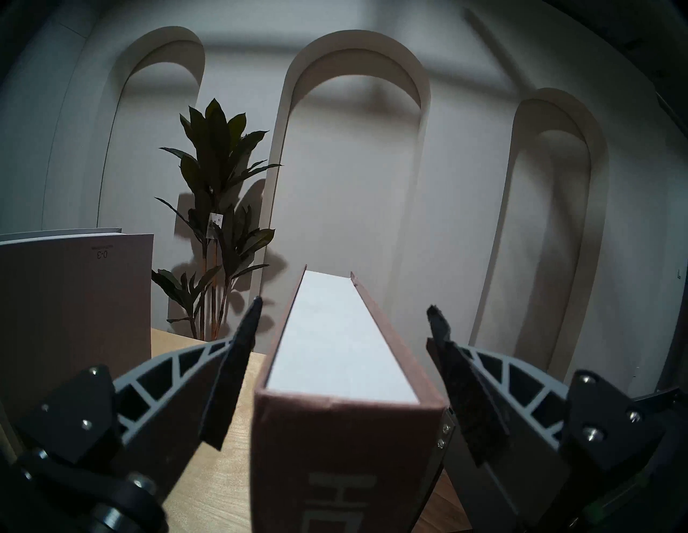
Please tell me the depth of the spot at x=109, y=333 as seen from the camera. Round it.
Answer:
The depth is 0.2 m.
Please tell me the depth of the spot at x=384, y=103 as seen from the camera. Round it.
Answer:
The depth is 1.5 m.
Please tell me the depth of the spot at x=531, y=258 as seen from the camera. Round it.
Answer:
The depth is 1.6 m.
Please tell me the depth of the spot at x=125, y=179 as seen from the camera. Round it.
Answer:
The depth is 1.6 m.
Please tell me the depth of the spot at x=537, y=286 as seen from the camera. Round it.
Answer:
The depth is 1.6 m.
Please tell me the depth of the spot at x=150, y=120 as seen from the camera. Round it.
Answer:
The depth is 1.5 m.
